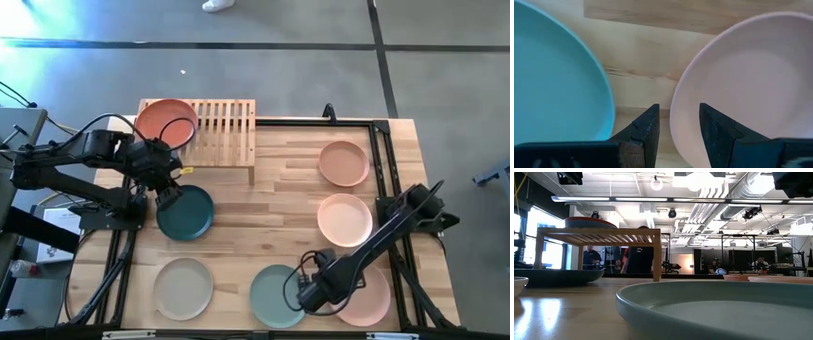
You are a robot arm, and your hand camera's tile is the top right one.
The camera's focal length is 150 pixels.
Along where the gripper points, the separation between its tips and the sage green plate located at (556, 79) is 4.4 cm.
Along its own axes, the gripper should go toward the sage green plate located at (556, 79) by 12.0 cm to the left and 0.7 cm up.
